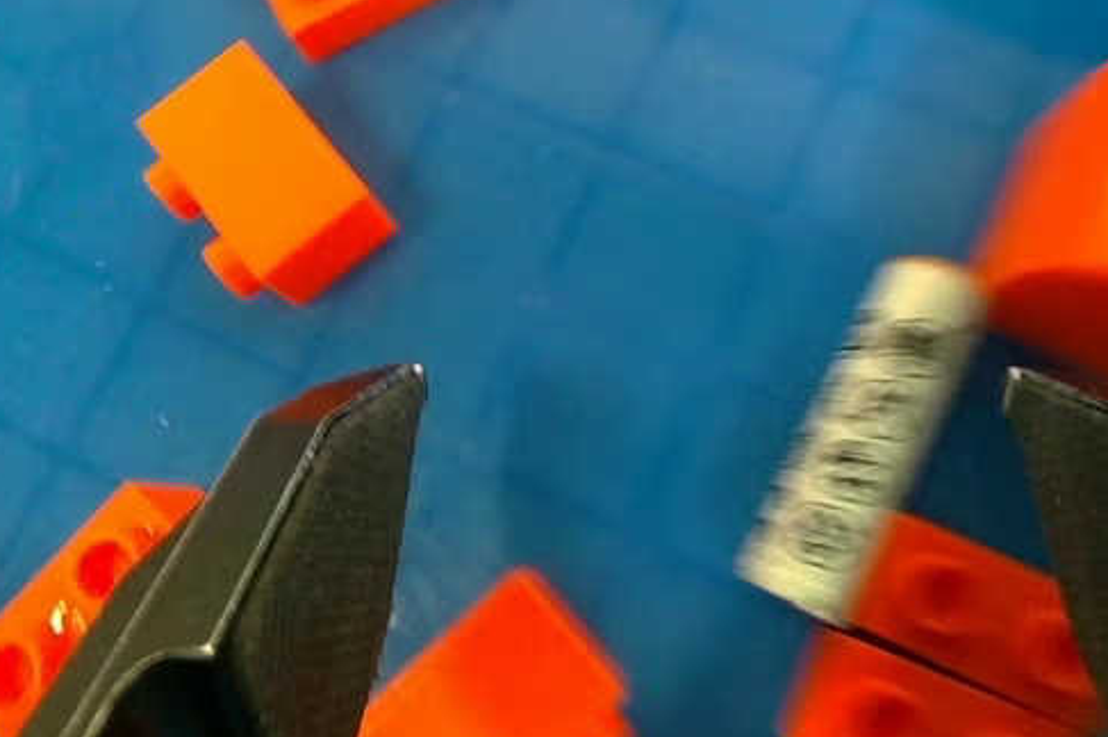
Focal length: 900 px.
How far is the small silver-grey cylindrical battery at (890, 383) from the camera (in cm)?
11.4
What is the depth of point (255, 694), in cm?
6.1
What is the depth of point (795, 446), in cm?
12.4
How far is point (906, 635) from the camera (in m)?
0.107
